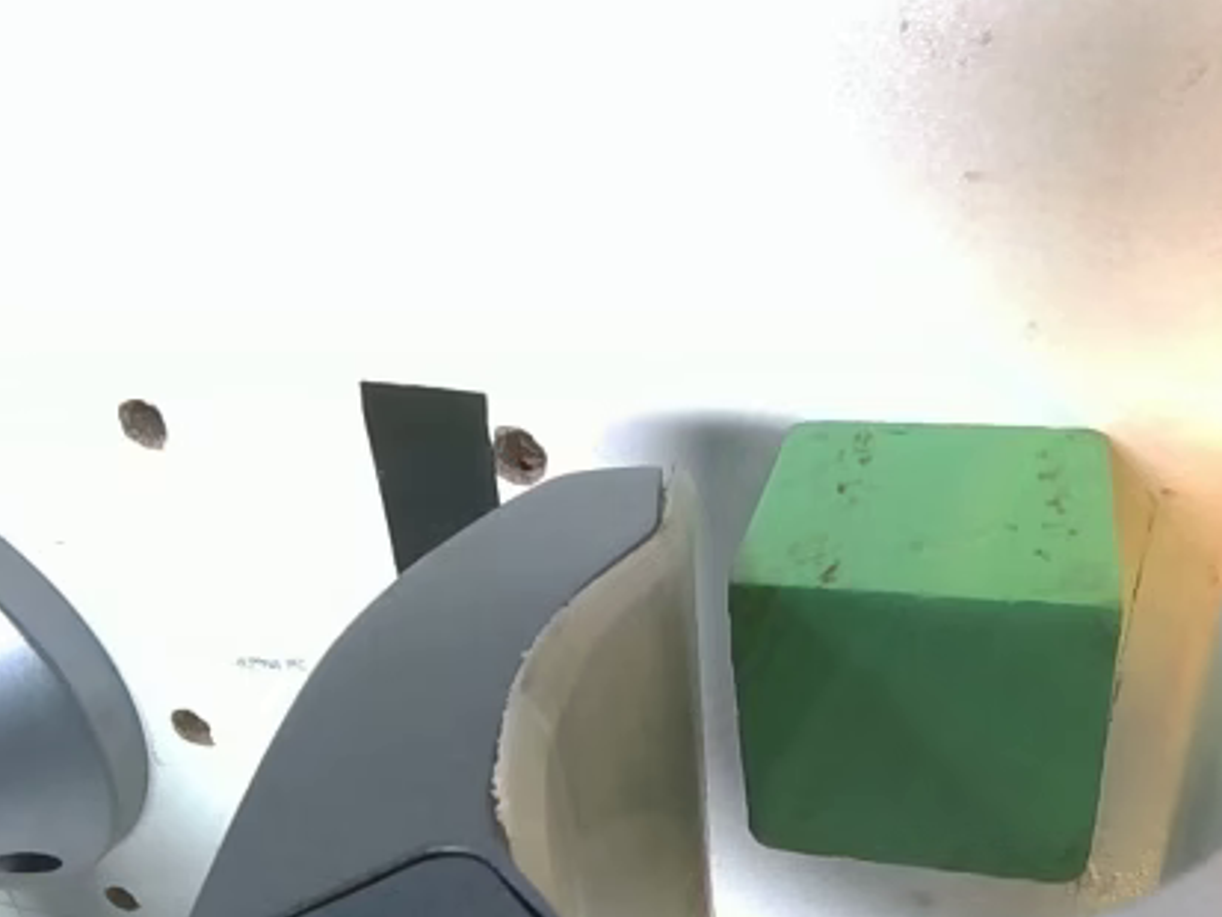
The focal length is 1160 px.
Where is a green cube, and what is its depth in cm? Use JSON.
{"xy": [927, 575], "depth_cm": 12.0}
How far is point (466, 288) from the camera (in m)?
0.16
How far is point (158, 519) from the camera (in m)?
0.20
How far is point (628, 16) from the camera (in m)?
0.13
